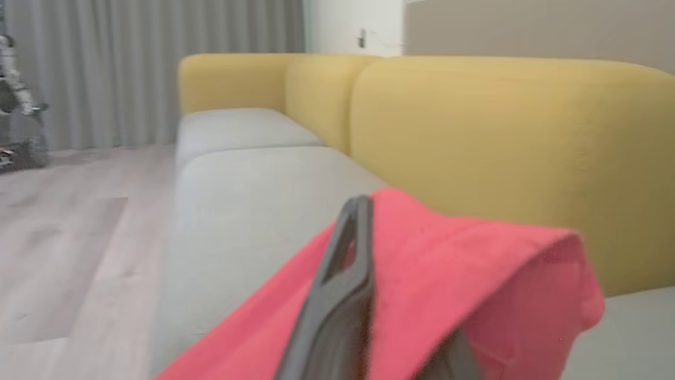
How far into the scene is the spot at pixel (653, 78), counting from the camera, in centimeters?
Roughly 71.3 cm.

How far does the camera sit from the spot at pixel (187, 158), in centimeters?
Roughly 169.0 cm.

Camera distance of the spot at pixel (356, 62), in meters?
Roughly 1.829 m.

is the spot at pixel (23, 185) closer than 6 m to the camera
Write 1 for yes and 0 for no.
1

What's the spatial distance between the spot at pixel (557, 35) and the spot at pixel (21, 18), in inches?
Roughly 139.4 in.

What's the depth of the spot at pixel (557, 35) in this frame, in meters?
Roughly 1.100 m.

